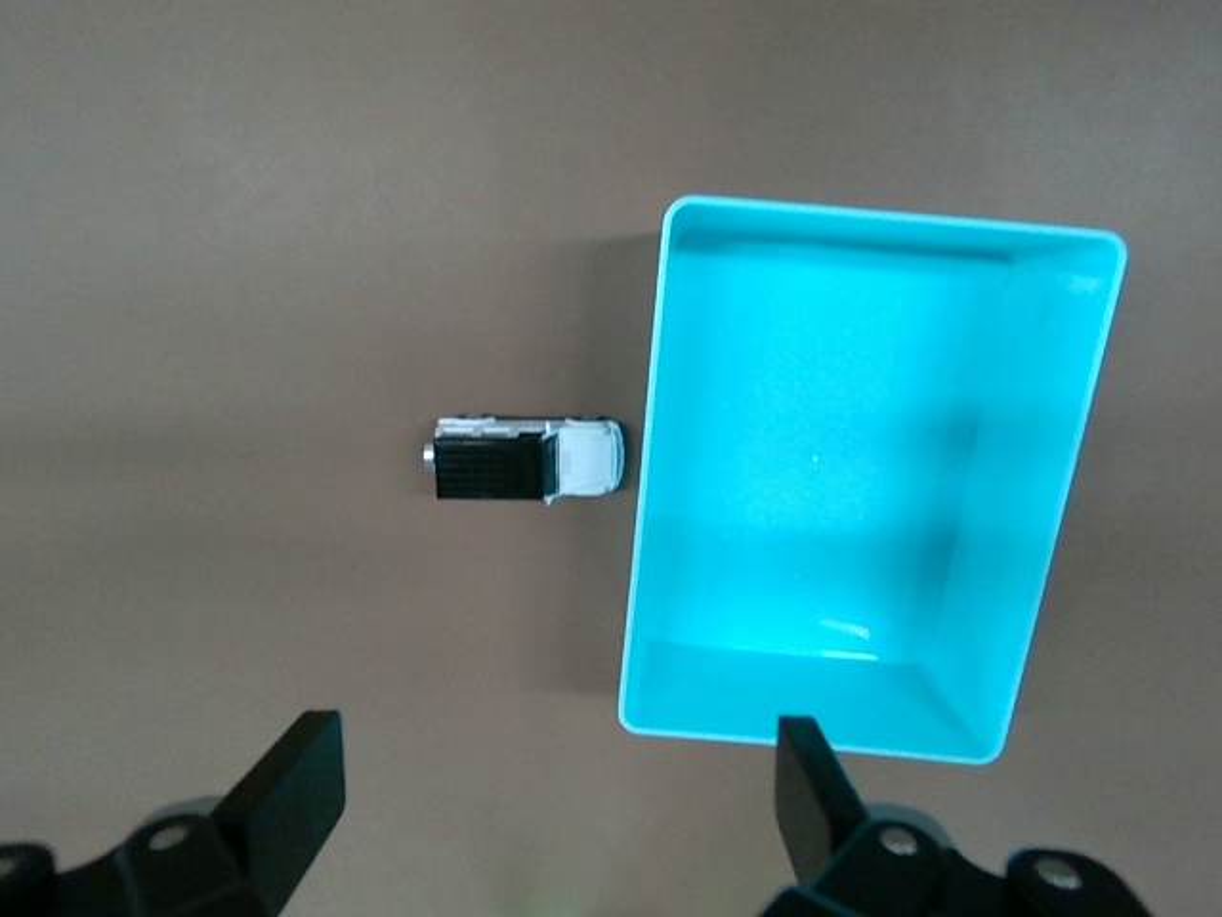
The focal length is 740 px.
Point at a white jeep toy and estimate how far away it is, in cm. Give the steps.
Location: (526, 463)
Edge pixels: (522, 500), (525, 418)
Apparent size = sqrt((525 - 522)**2 + (500 - 418)**2) = 82 px
Physical size ~ 4.9 cm
Depth = focal length * physical size / apparent size = 740 * 4.9 / 82 = 44.2 cm
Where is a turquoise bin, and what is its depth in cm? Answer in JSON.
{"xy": [839, 440], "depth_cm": 47.9}
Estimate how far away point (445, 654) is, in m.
0.51
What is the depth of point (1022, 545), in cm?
40.7
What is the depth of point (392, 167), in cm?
41.6
